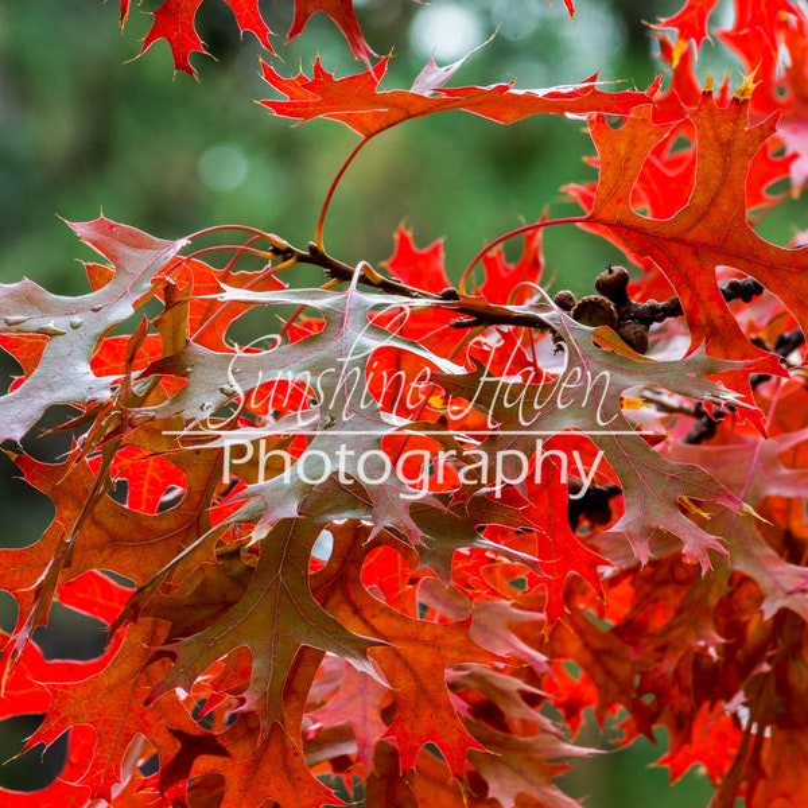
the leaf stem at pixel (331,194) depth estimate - 0.48 meters
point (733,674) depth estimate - 0.53 meters
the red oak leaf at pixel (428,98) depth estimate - 0.46 meters
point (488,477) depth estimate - 0.43 meters
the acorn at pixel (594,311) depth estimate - 0.49 meters
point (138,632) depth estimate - 0.46 meters
